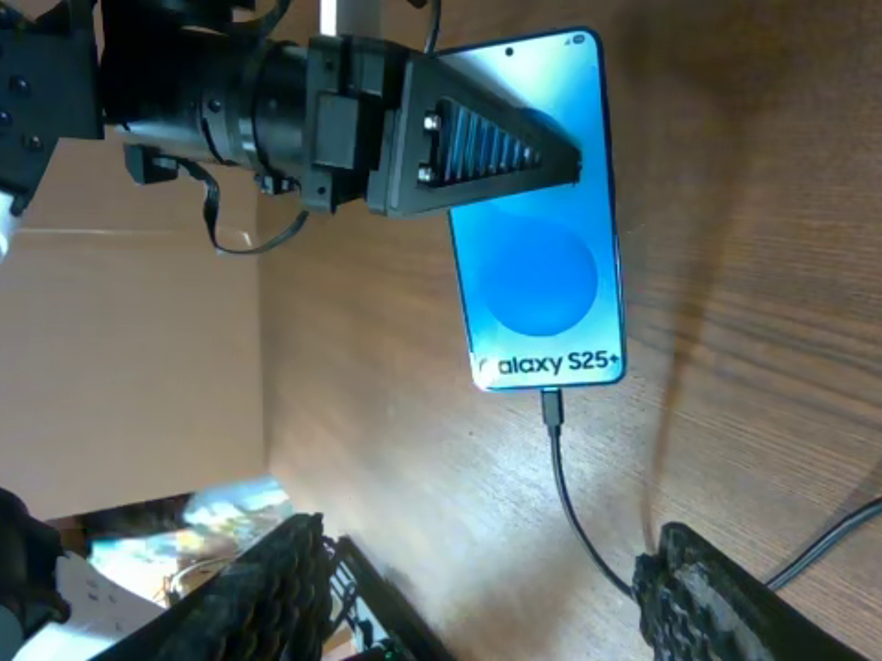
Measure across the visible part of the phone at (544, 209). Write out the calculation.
True span ≈ 7.3 cm
Opposite edges: (451, 217), (613, 204)
Span in pixels = sqrt((613 - 451)^2 + (217 - 204)^2) = 163 px
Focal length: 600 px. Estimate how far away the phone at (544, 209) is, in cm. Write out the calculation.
Depth = focal length * true span / span in pixels = 600 * 7.3 / 163 = 26.9 cm
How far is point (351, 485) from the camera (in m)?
0.661
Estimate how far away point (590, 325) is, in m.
0.270
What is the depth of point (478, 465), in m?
0.439
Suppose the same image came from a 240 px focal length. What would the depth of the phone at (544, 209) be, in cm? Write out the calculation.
Depth = focal length * true span / span in pixels = 240 * 7.3 / 163 = 10.7 cm
